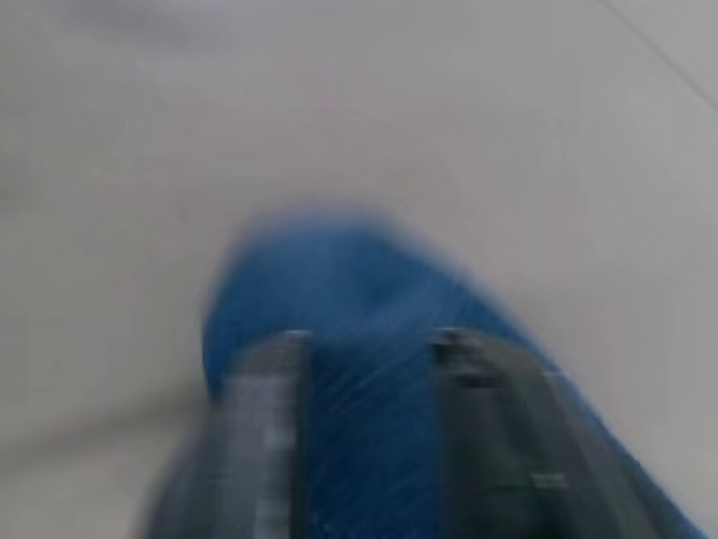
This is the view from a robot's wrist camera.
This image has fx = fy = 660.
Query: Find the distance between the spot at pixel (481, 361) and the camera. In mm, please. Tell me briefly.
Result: About 84 millimeters.
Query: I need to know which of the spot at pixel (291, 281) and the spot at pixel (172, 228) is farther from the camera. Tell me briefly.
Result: Farther: the spot at pixel (172, 228)
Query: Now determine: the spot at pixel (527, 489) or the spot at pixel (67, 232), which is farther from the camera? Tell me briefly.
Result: The spot at pixel (67, 232) is the more distant one.
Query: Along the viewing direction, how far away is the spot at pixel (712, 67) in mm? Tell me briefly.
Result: The camera is 249 millimeters from the spot at pixel (712, 67).
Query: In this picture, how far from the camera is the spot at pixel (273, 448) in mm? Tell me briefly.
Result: About 65 millimeters.
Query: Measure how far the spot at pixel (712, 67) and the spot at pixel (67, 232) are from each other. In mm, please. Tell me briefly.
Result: Roughly 230 millimeters in a straight line.
